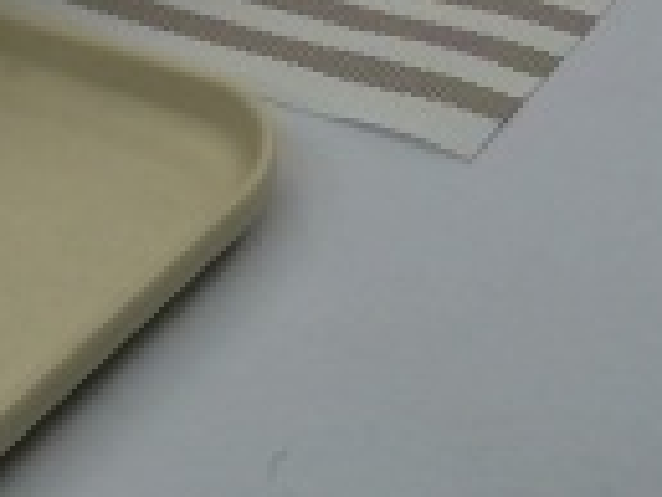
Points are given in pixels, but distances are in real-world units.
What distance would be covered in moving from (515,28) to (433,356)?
11.8cm

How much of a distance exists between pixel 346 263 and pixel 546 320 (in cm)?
4.2

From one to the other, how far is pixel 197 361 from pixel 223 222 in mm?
26

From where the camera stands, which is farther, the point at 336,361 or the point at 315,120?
the point at 315,120

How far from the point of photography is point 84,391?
200mm

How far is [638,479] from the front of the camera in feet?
0.570

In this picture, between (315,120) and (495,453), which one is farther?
(315,120)

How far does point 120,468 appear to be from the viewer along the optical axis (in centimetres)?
18.6

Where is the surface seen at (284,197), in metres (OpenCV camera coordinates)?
(-0.009, -0.011, 0.238)

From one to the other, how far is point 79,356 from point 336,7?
0.143 metres

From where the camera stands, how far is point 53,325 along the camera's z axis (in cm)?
20.9

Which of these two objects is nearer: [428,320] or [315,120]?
[428,320]

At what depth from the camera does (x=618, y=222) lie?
0.726 ft

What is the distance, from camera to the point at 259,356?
203 mm

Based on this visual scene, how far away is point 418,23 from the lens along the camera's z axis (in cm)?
29.0

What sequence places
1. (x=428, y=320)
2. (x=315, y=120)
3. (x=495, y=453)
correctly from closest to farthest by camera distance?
1. (x=495, y=453)
2. (x=428, y=320)
3. (x=315, y=120)

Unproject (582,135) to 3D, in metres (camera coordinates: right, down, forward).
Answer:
(0.057, -0.025, 0.246)

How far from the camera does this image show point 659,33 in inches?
10.91

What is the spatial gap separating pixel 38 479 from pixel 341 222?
0.258 feet

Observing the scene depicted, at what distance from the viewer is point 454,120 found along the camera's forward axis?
0.833 feet

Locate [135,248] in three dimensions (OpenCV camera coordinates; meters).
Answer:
(-0.038, 0.000, 0.224)

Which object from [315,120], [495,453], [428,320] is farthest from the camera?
[315,120]

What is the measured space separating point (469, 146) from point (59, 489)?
11.4cm
